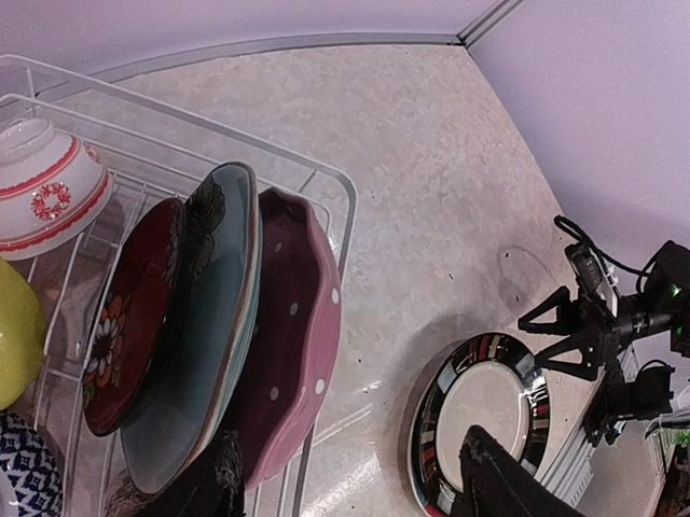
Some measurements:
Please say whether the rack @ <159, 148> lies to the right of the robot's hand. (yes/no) no
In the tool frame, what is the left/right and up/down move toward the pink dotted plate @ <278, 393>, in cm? left: 2.8; down: 2.3
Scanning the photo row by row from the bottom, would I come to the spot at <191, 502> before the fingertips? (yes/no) yes
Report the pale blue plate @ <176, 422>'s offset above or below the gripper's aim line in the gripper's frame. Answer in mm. down: 35
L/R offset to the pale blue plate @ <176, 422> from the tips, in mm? left: 72
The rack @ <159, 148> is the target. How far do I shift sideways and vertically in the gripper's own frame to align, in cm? left: 18.0; up: 4.0
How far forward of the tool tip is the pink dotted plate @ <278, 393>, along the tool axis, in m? 0.042
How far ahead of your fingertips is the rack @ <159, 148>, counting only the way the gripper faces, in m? 0.280
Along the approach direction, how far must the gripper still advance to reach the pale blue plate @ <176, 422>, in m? 0.032
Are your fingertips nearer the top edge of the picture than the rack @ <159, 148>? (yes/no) no
